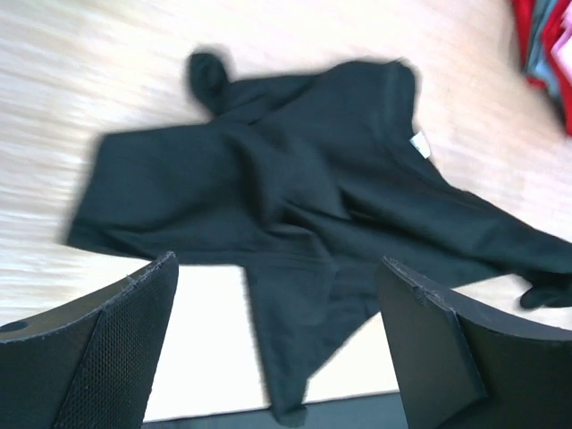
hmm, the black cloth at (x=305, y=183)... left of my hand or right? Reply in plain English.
The black cloth at (x=305, y=183)? right.

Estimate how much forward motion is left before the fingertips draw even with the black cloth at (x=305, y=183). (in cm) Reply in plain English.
17.0 centimeters forward.

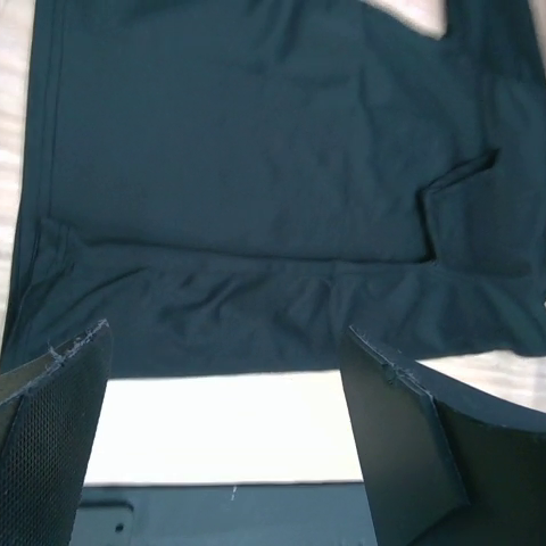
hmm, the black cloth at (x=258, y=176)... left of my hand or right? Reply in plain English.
The black cloth at (x=258, y=176)? right.

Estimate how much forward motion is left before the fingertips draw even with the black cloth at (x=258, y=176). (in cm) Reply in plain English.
21.8 centimeters forward.

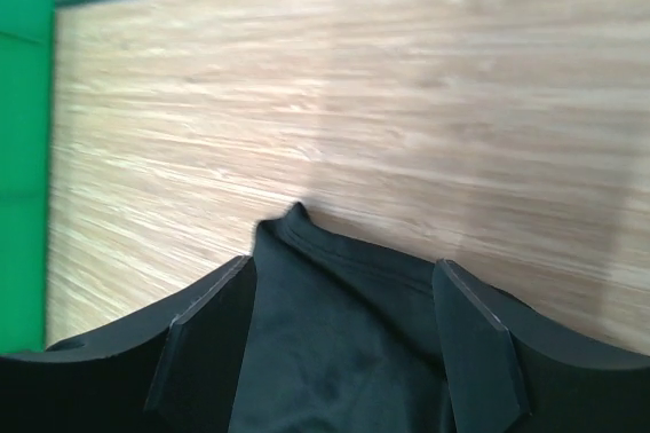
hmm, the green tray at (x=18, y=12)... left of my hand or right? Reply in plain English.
The green tray at (x=18, y=12)? left.

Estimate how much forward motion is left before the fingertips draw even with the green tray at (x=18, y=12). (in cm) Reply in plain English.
24.5 centimeters forward.

